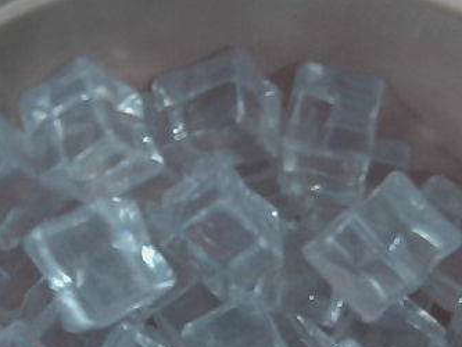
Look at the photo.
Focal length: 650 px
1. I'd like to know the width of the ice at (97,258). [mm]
25 mm.
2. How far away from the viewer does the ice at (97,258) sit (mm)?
146 mm.
